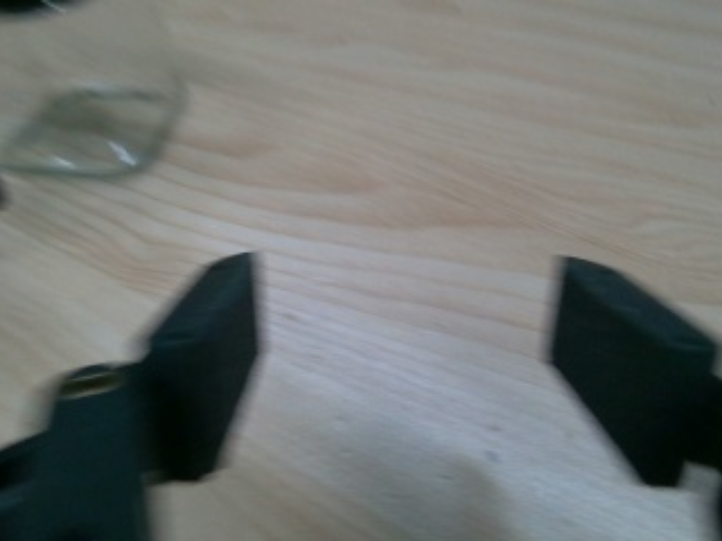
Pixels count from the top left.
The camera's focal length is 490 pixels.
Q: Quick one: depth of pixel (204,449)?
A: 7 cm
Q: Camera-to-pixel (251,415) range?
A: 14 cm
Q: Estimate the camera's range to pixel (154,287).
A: 17 cm
